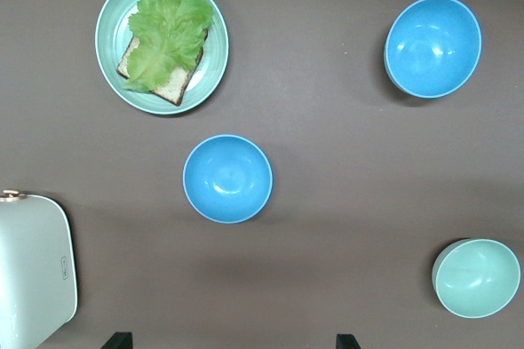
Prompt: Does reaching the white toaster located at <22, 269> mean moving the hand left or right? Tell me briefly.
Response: It's left for the white toaster located at <22, 269>.

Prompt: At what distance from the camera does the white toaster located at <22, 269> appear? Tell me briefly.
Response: I'd estimate 0.464 metres.

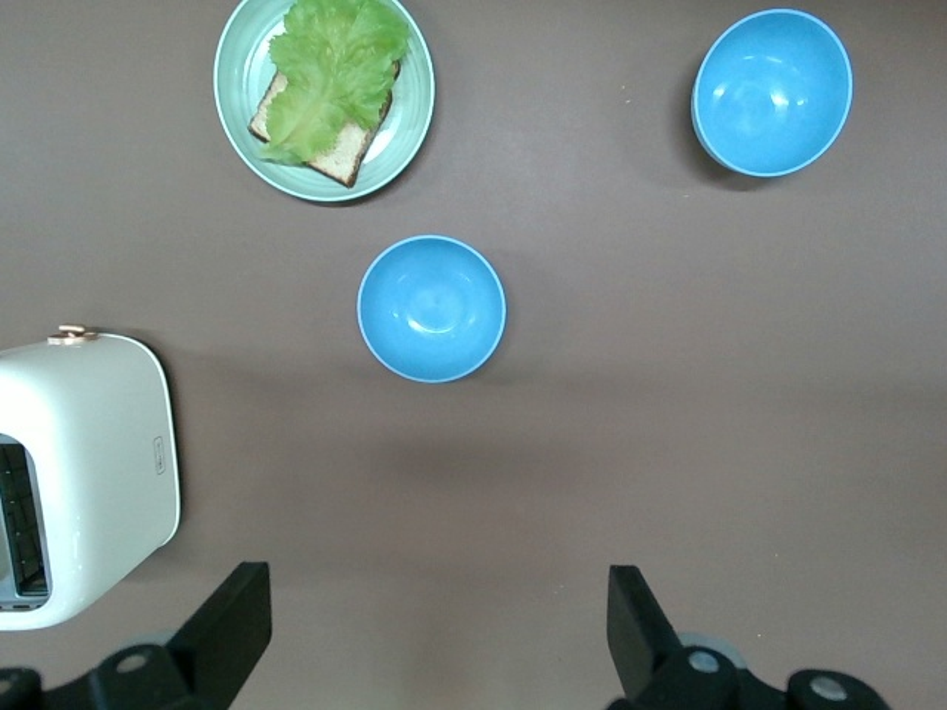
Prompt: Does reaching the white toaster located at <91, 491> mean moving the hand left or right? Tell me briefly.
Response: It's left for the white toaster located at <91, 491>.

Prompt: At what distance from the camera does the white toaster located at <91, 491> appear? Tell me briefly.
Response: I'd estimate 0.465 metres.

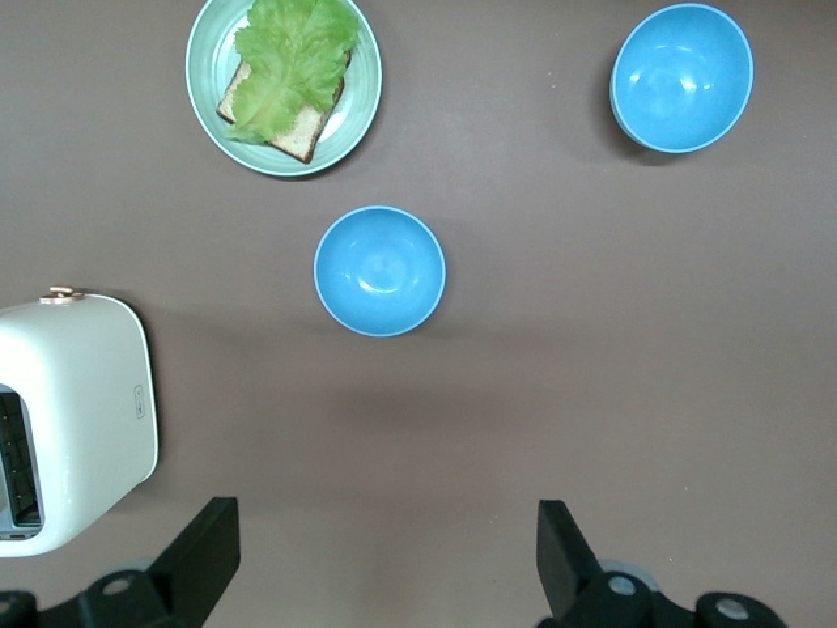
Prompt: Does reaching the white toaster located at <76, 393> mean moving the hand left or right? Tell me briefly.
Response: It's left for the white toaster located at <76, 393>.

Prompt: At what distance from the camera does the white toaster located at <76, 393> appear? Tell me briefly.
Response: I'd estimate 0.463 metres.

